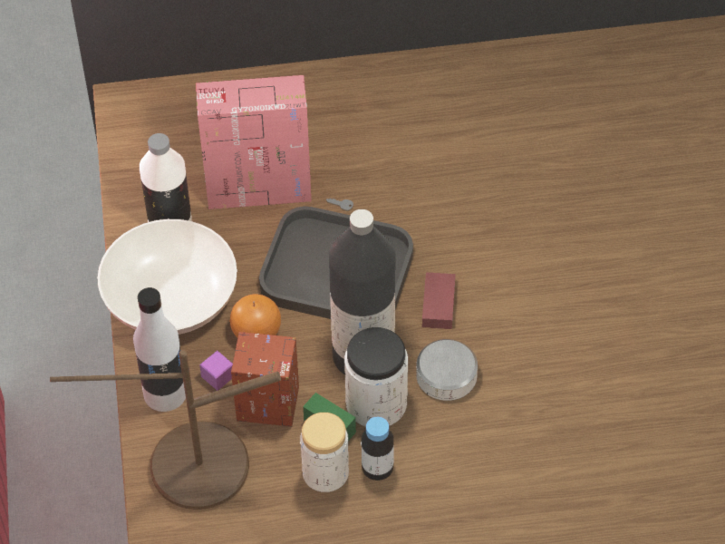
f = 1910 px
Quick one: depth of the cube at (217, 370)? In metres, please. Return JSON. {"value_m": 2.65}
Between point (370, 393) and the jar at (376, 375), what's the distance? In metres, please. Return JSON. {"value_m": 0.04}
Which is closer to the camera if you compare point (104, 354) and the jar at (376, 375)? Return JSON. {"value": "jar at (376, 375)"}
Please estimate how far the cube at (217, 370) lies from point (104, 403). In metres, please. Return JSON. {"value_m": 1.11}
